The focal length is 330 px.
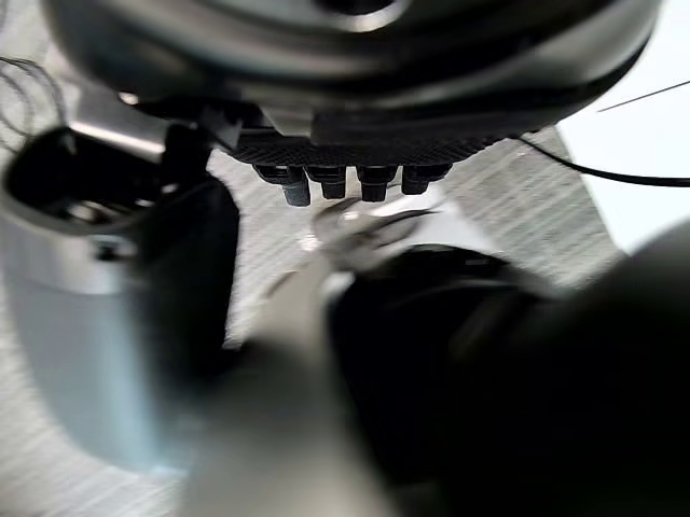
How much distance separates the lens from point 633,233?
0.611m

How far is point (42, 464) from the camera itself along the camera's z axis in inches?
32.22

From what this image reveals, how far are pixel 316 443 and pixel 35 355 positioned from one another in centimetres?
4.8

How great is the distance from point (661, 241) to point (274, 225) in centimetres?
63.2

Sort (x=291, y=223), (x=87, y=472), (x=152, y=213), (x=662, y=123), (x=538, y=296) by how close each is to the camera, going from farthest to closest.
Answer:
(x=87, y=472) > (x=291, y=223) > (x=662, y=123) > (x=538, y=296) > (x=152, y=213)

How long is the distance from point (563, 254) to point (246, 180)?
0.675 m

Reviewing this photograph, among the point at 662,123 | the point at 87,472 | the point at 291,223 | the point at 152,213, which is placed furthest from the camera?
the point at 87,472

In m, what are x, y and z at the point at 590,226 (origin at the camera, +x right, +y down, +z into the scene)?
(0.498, -0.077, 0.677)

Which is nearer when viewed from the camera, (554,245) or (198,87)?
(198,87)

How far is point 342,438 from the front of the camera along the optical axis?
0.054m

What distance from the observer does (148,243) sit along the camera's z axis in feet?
0.148

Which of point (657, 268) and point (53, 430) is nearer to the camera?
point (657, 268)

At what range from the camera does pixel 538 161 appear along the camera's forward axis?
0.640 metres

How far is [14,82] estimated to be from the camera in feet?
1.867

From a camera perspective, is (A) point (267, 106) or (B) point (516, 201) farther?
(B) point (516, 201)

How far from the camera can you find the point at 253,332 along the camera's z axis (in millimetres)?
70

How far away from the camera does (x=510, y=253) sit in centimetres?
69.0

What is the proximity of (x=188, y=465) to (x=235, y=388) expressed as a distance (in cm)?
1.3

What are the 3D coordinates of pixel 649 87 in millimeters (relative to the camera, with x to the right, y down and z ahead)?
(365, -216, 389)

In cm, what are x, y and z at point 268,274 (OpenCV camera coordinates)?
(-17.4, 2.2, 68.3)

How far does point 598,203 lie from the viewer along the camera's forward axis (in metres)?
0.645

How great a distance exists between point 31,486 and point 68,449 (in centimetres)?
20.0

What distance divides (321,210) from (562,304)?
1.966 ft
